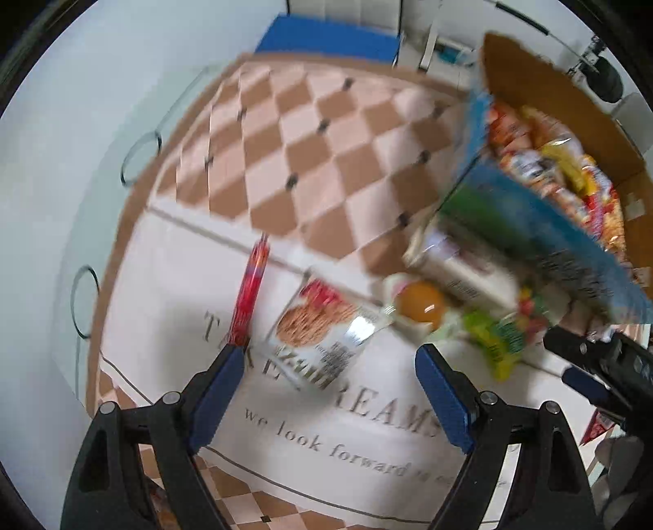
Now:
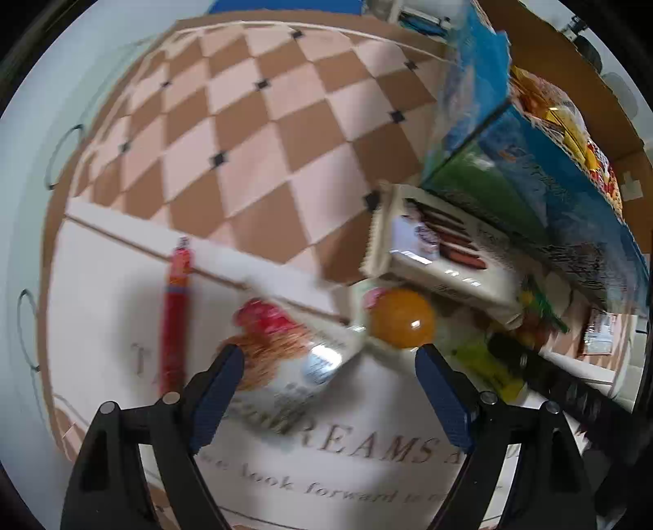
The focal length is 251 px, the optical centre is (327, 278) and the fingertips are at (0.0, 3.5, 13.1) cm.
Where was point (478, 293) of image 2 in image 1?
[482, 290]
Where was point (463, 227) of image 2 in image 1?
[473, 242]
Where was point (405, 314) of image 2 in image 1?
[423, 300]
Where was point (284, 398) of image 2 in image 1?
[330, 354]
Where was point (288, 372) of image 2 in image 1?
[335, 335]
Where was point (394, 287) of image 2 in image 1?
[417, 281]
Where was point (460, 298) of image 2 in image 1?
[468, 292]
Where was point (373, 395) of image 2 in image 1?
[397, 363]
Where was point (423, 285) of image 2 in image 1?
[441, 280]
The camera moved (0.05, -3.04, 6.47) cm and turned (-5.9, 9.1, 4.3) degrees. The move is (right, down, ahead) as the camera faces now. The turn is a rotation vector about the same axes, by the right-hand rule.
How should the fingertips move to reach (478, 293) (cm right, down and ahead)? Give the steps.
Same point in image 1: (482, 290)
Lens distortion: too large to triangulate
Depth by eye ≈ 13.3 cm
Right of the camera ≈ 9.2 cm
Down from the camera ≈ 0.9 cm
Offset = (right, down, depth) - fingertips = (9.2, 0.9, 13.3) - (0.0, 3.5, 13.1) = (9.2, -2.6, 0.2) cm
Between the fingers? no
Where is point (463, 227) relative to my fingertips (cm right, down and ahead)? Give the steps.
Same point in image 1: (473, 242)
Lens distortion: too large to triangulate
Depth by eye ≈ 14.8 cm
Right of the camera ≈ 9.1 cm
Down from the camera ≈ -3.4 cm
Offset = (right, down, depth) - fingertips = (9.1, -3.4, 14.8) - (0.0, 3.5, 13.1) = (9.1, -6.9, 1.7) cm
Between the fingers? no
